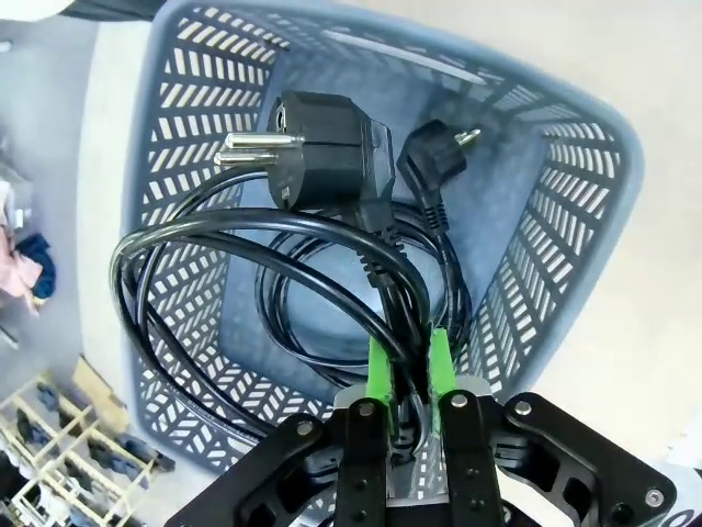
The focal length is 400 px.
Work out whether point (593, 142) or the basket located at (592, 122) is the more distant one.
point (593, 142)
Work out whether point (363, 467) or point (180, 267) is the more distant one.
point (180, 267)
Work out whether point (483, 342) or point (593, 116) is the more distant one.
point (483, 342)
